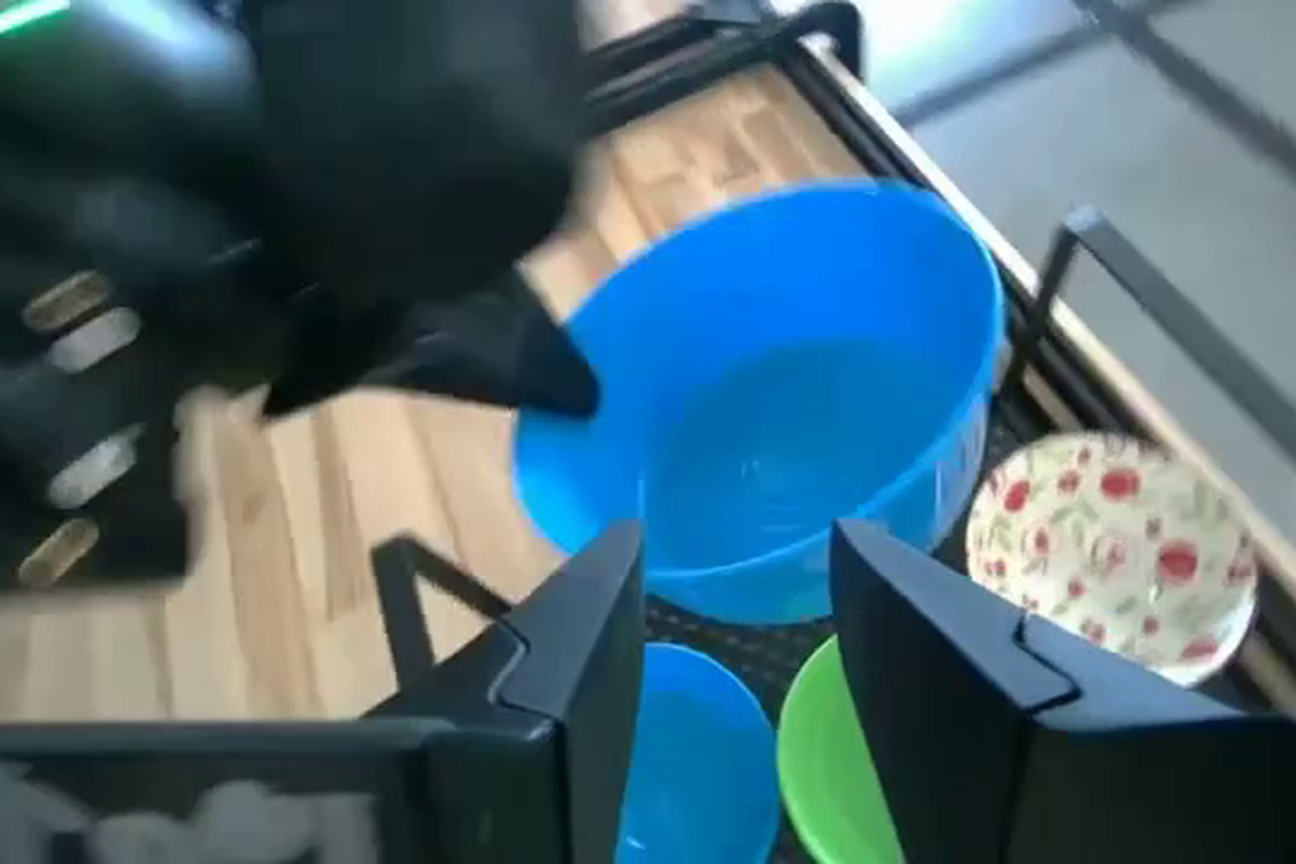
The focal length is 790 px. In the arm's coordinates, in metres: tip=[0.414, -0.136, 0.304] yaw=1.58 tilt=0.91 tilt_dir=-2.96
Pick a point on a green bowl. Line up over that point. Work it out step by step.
Green bowl: at (817, 750)
Spot straight below the gripper: (846, 790)
Gap right in the image ≈ -0.011 m
Gap up in the image ≈ 0.016 m
Image right, in the arm's axes = (cos(yaw), sin(yaw)) = (cos(1.58), sin(1.58)) = (-0.009, 1.000)
Image up, in the arm's axes = (-sin(yaw), cos(yaw)) = (-1.000, -0.009)
Move = gap right × image right + gap up × image up = -0.011 × (-0.009, 1.000) + 0.016 × (-1.000, -0.009) = (-0.016, -0.011) m
Goal = tip + move = (0.414, -0.136) + (-0.016, -0.011) = (0.398, -0.147) m
Length of the move = √((-0.016)² + (-0.011)²) = 0.019 m
Lined up already (within 0.02 m)? 0.019 < 0.02, so yes
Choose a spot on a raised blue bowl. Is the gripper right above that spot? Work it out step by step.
Raised blue bowl: at (757, 457)
Spot straight below the gripper: (846, 790)
Gap right in the image ≈ -0.009 m
Gap up in the image ≈ 0.063 m
Image right, in the arm's axes = (cos(yaw), sin(yaw)) = (cos(1.58), sin(1.58)) = (-0.009, 1.000)
Image up, in the arm's axes = (-sin(yaw), cos(yaw)) = (-1.000, -0.009)
Move = gap right × image right + gap up × image up = -0.009 × (-0.009, 1.000) + 0.063 × (-1.000, -0.009) = (-0.063, -0.010) m
Goal = tip + move = (0.414, -0.136) + (-0.063, -0.010) = (0.351, -0.146) m
Length of the move = √((-0.063)² + (-0.010)²) = 0.064 m
Lined up (within 0.02 m)? 0.064 ≥ 0.02, so no
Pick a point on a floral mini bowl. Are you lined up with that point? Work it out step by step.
Floral mini bowl: at (1110, 550)
Spot straight below the gripper: (846, 790)
Gap right in the image ≈ 0.140 m
Gap up in the image ≈ 0.105 m
Image right, in the arm's axes = (cos(yaw), sin(yaw)) = (cos(1.58), sin(1.58)) = (-0.009, 1.000)
Image up, in the arm's axes = (-sin(yaw), cos(yaw)) = (-1.000, -0.009)
Move = gap right × image right + gap up × image up = 0.140 × (-0.009, 1.000) + 0.105 × (-1.000, -0.009) = (-0.106, 0.139) m
Goal = tip + move = (0.414, -0.136) + (-0.106, 0.139) = (0.308, 0.003) m
Length of the move = √((-0.106)² + 0.139²) = 0.175 m
Lined up (within 0.02 m)? 0.175 ≥ 0.02, so no
